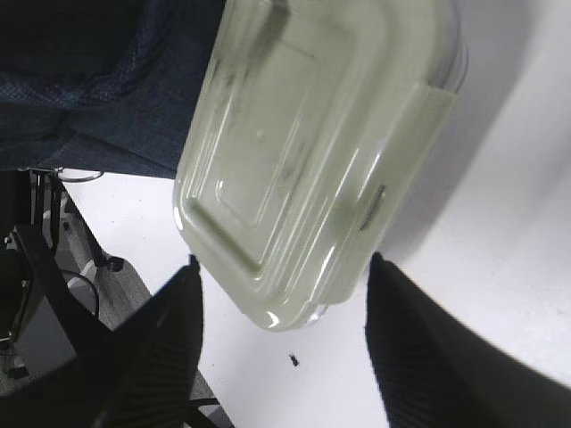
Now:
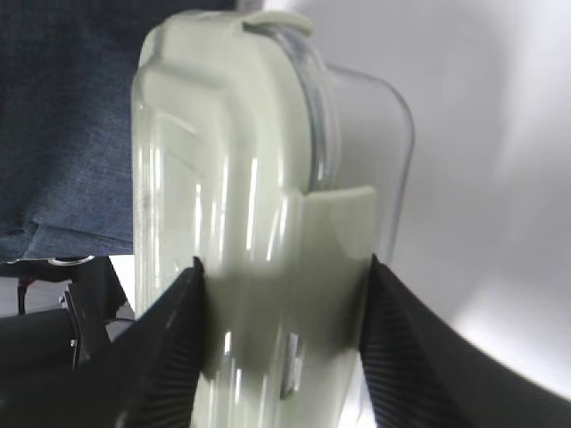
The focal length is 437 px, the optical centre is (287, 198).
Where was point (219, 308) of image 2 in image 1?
moved
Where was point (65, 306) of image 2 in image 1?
[12, 246]
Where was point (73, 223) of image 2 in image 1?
[112, 136]
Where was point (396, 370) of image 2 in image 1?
on the gripper
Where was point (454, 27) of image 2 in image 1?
out of view
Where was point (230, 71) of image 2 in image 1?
out of view
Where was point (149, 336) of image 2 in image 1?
on the gripper
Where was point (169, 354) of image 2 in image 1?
on the gripper
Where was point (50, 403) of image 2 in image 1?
on the gripper
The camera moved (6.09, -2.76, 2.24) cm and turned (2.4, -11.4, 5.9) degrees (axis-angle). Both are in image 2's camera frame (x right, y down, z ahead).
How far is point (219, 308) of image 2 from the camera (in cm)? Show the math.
Match in image 1: it moved, so can't triangulate
Depth ~ 10.4 cm
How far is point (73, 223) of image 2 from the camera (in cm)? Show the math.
Match in image 1: (112, 136)
Lens distortion: small
Without the rotation = (112, 136) rotated by (-2.4, 11.4, -5.9) degrees = (203, 170)
Disparity in x = 203 - 73 = 130 px
Pixels from centre = 203 - 287 = -84 px
Depth = (focal length * move right - pixels from centre * move ahead) / disparity = (437 * 6.09 - (-84) * 2.24) / 130 = (2661.33 - (-188.16)) / 130 = 2849.49 / 130 = 21.9 cm
